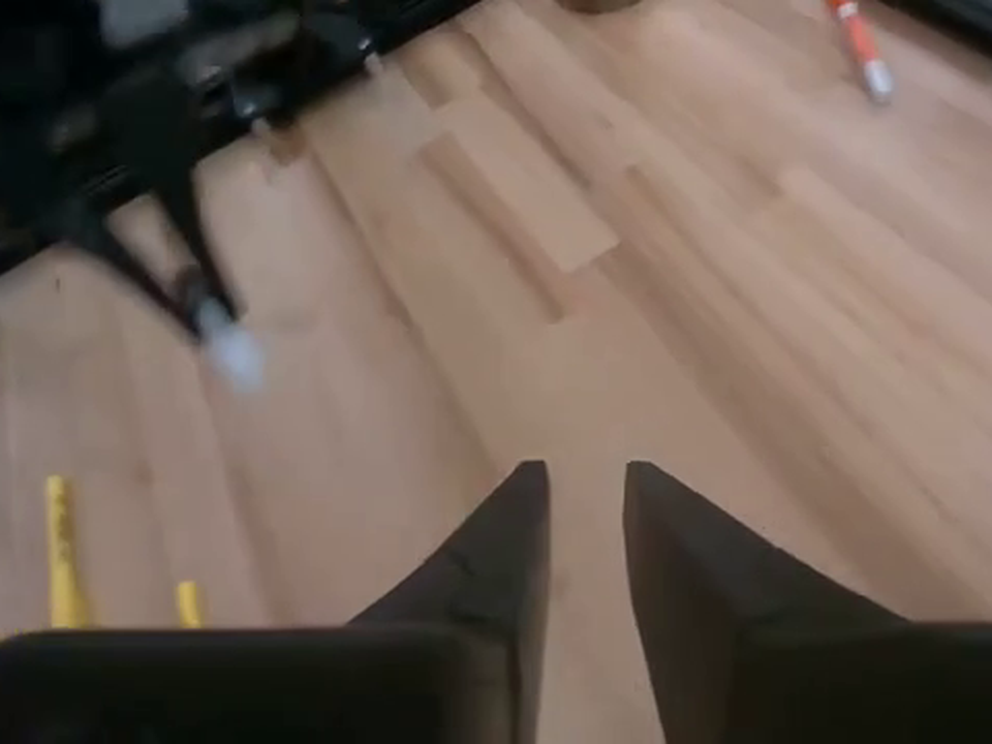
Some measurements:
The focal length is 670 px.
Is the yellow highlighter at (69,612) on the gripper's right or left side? left
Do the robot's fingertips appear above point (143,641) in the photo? yes
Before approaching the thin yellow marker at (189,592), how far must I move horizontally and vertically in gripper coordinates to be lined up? 19.0 cm left and 17.6 cm down
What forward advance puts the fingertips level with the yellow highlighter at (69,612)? around 19.8 cm
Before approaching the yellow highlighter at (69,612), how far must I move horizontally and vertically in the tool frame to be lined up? 26.0 cm left and 19.3 cm down
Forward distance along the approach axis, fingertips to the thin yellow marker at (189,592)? around 19.5 cm
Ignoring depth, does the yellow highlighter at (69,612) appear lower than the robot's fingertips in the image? yes
